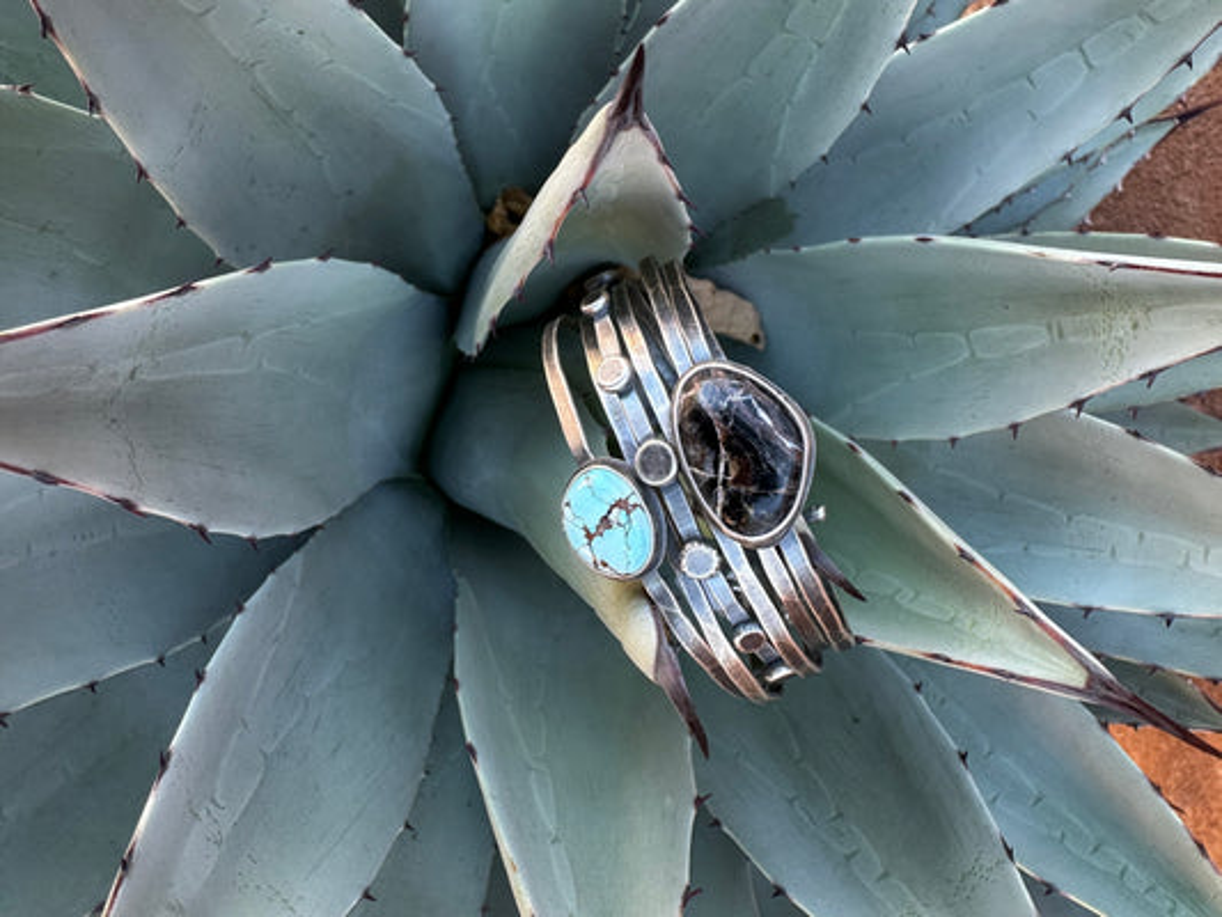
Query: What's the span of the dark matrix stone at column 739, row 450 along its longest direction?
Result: Best guess, 0.9 inches.
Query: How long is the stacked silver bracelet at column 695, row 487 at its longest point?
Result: Somewhere around 2.4 inches.
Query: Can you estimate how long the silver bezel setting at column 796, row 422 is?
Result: It measures roughly 1.0 inches.
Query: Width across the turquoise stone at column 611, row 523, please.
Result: 0.5 inches, roughly.
